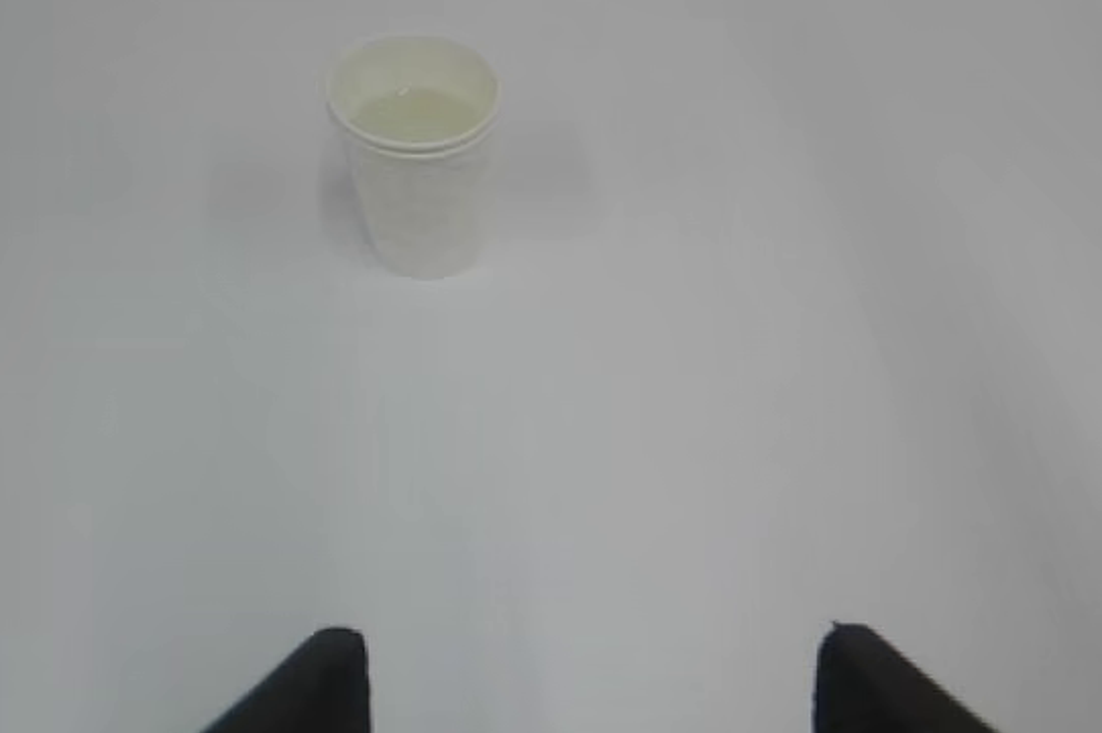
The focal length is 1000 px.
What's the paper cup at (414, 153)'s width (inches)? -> 2.2
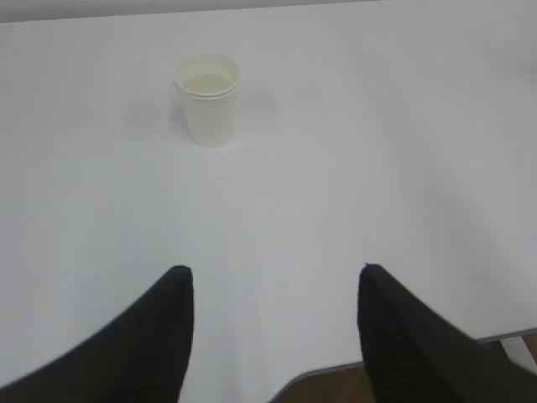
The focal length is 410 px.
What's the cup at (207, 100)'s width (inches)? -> 2.3
